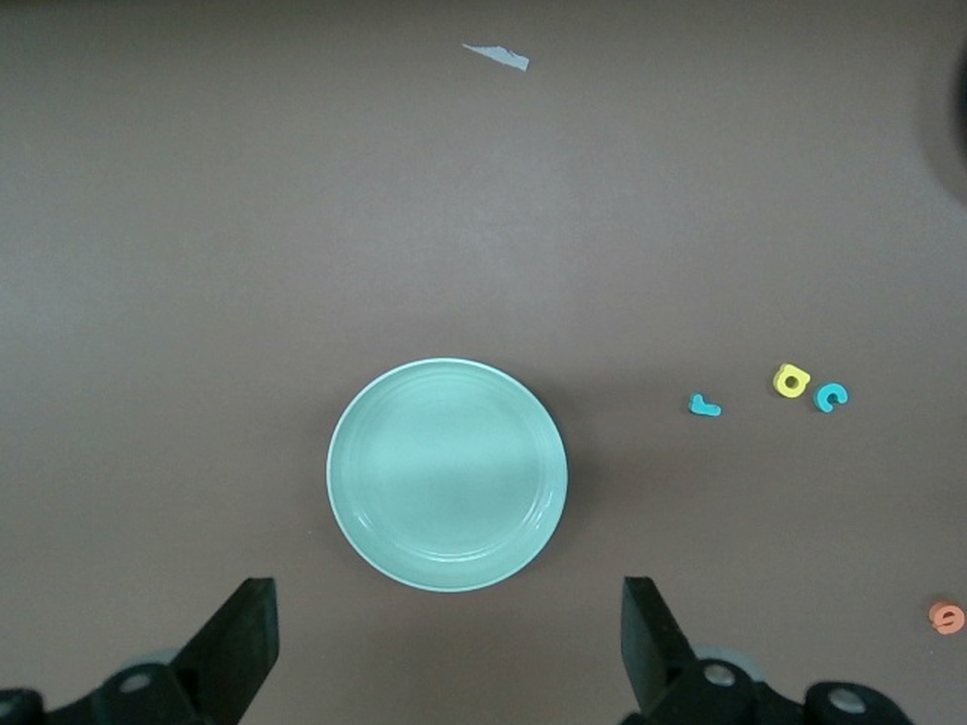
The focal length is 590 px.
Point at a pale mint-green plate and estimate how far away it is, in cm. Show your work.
Position in the image: (447, 468)
Endpoints: (328, 475), (565, 475)
Size in pixels = 565 - 328 = 237 px
True size ≈ 19.5 cm
Depth = focal length · true size / size in pixels = 590 · 19.5 / 237 = 48.5 cm
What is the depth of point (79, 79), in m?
0.469
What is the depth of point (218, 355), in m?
0.494
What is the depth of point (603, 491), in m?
0.502
